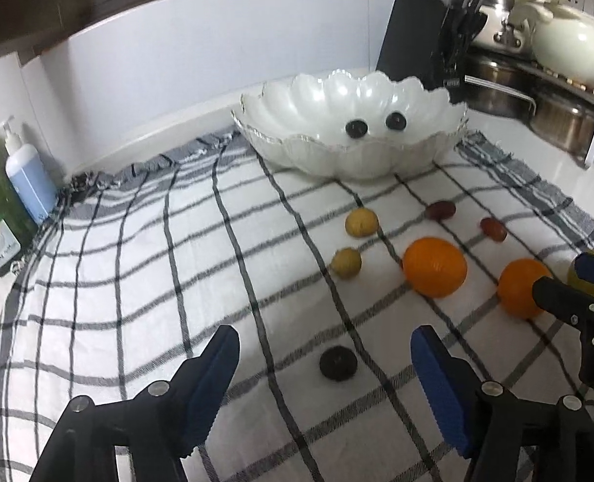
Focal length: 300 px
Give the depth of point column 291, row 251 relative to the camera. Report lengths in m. 0.251
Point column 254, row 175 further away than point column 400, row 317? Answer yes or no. Yes
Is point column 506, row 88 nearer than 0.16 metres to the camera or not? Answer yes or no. No
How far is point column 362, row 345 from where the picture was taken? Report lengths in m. 0.181
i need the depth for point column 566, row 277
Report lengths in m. 0.185
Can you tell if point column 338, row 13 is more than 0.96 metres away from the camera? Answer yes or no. No
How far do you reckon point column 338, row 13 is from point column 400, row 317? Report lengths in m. 0.512
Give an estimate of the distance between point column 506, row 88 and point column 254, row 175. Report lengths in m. 0.466
